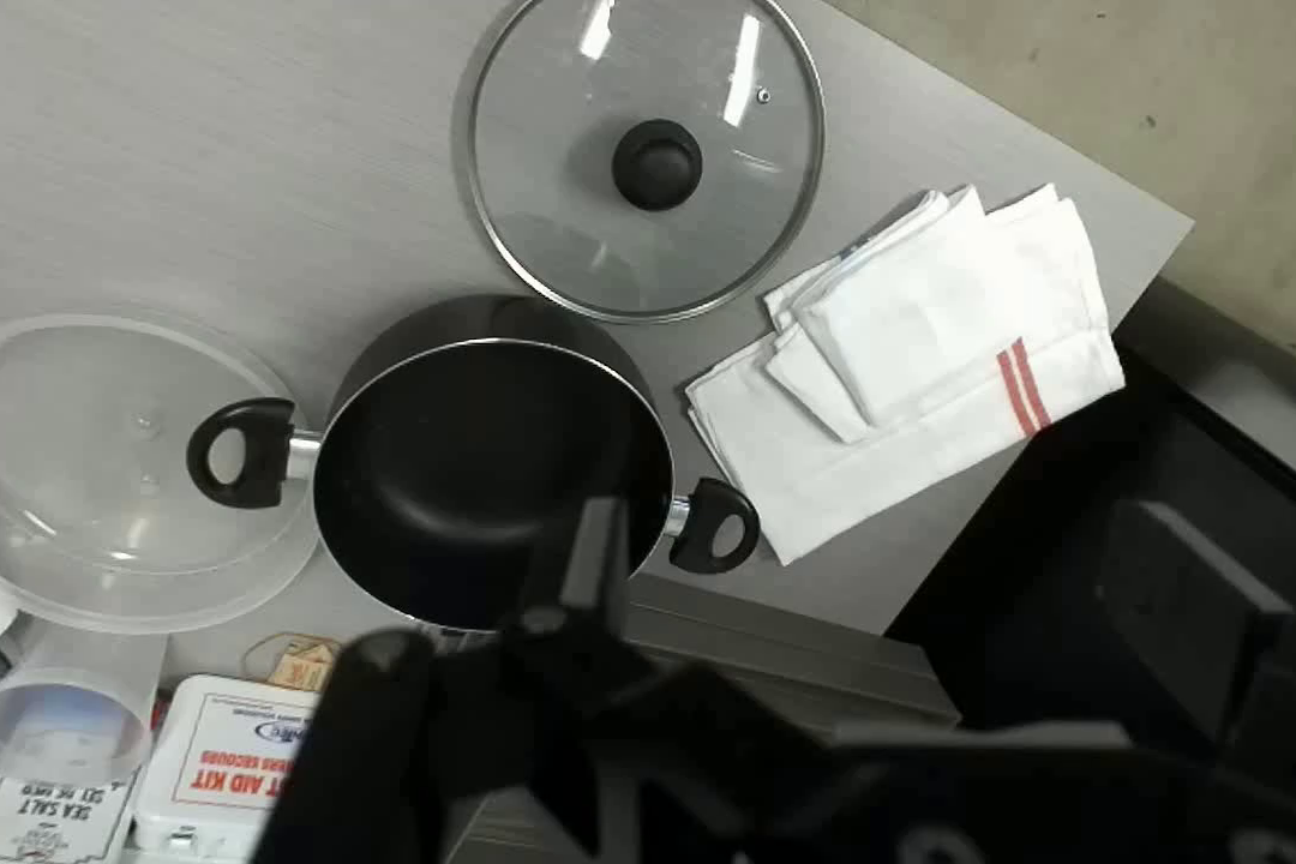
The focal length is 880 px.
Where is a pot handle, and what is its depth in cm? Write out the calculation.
Pixel: (715, 502)
Endpoints: (684, 523), (760, 533)
Size in the image = √((760 − 684)² + (533 − 523)²) = 77 px
Actual size ≈ 5.8 cm
Depth = focal length × actual size / size in the image = 880 × 5.8 / 77 = 66.3 cm
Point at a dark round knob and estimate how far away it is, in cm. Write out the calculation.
Pixel: (657, 160)
Endpoints: (657, 120), (657, 210)
Size in the image = 210 − 120 = 90 px
Actual size ≈ 5.5 cm
Depth = focal length × actual size / size in the image = 880 × 5.5 / 90 = 53.8 cm
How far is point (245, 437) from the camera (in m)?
0.54
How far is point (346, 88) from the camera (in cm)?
54.6
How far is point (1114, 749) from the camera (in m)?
0.10
